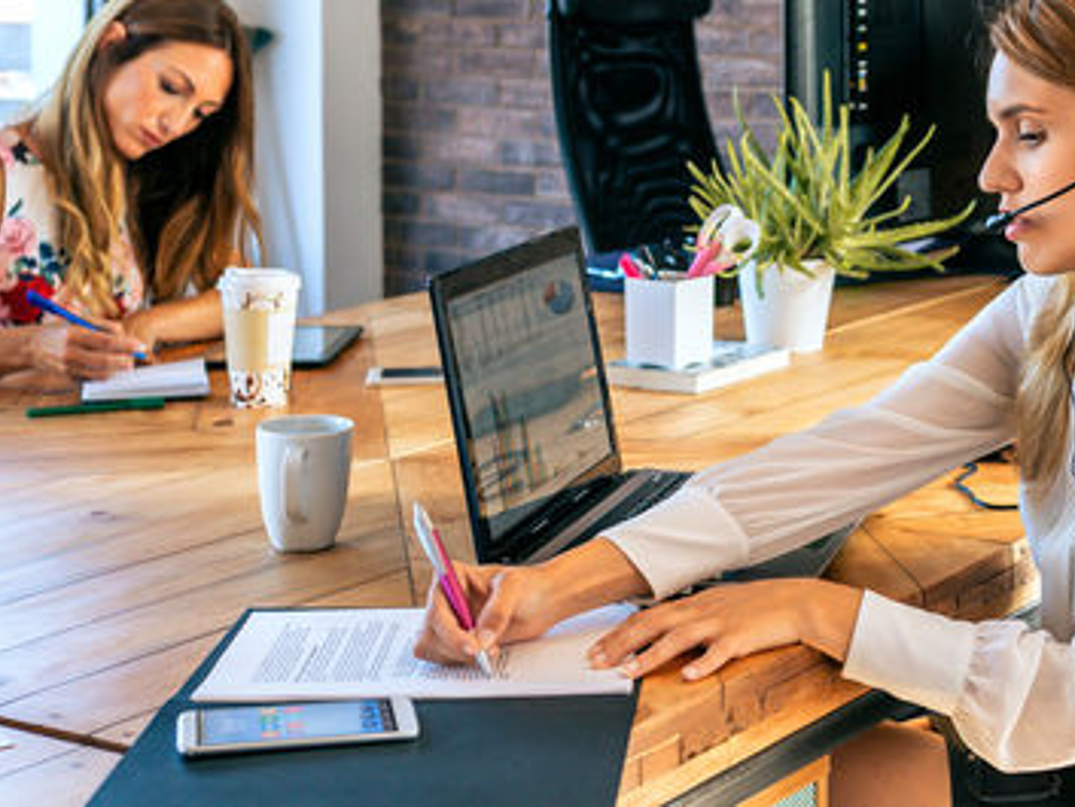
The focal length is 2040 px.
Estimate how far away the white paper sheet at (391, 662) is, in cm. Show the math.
Opposite edges: (193, 687), (632, 681)
Real span ≈ 30.7 cm
Span in the image = √((632 − 193)² + (687 − 681)²) = 439 px
Depth = focal length × real span / span in the image = 2040 × 30.7 / 439 = 142.7 cm
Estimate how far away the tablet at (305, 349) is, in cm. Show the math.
Opposite edges: (212, 347), (355, 346)
Real span ≈ 18.4 cm
Span in the image = √((355 − 212)² + (347 − 346)²) = 143 px
Depth = focal length × real span / span in the image = 2040 × 18.4 / 143 = 262.5 cm
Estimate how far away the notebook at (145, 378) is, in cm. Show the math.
Opposite edges: (79, 395), (209, 377)
Real span ≈ 15.3 cm
Span in the image = √((209 − 79)² + (395 − 377)²) = 131 px
Depth = focal length × real span / span in the image = 2040 × 15.3 / 131 = 238.3 cm
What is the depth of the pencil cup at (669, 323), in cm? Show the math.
Opposite edges: (670, 278), (670, 371)
Real span ≈ 11.0 cm
Span in the image = 371 − 278 = 93 px
Depth = focal length × real span / span in the image = 2040 × 11.0 / 93 = 241.3 cm
